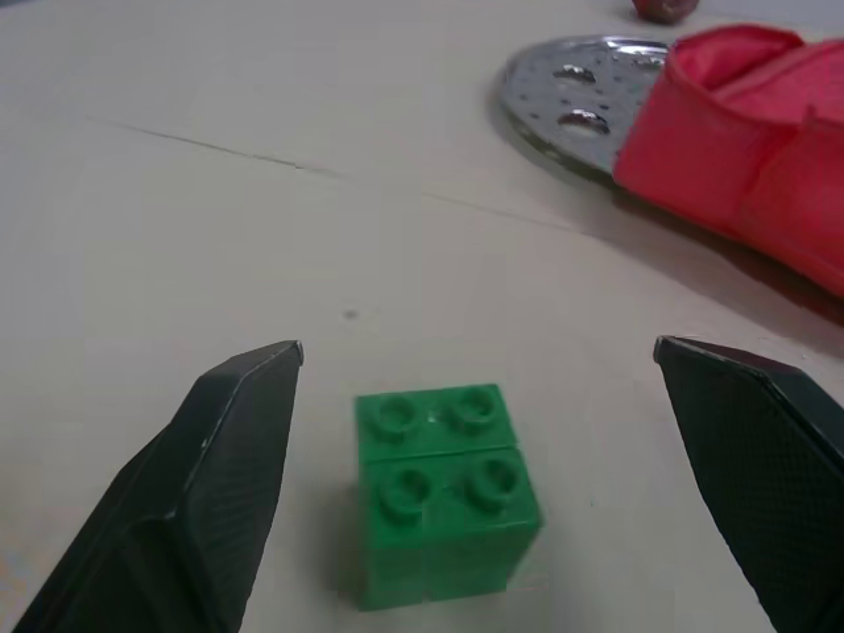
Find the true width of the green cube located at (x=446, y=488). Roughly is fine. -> 33 millimetres.
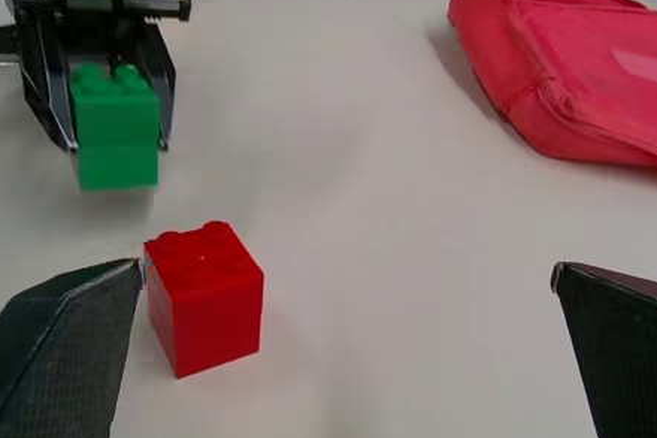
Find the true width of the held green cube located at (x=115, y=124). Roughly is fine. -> 31 millimetres.
